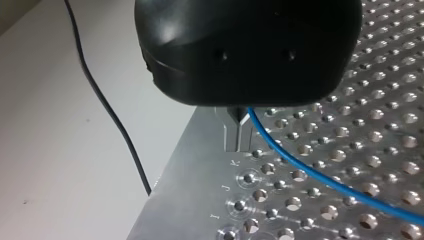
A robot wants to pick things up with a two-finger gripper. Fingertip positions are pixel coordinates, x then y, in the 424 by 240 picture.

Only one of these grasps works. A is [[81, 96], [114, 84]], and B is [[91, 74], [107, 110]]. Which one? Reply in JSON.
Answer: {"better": "A", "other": "too_narrow"}

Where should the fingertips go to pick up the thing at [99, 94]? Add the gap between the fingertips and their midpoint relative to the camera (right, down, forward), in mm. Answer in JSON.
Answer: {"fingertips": [[84, 93], [106, 82]], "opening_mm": 28, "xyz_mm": [-142, -49, 362]}

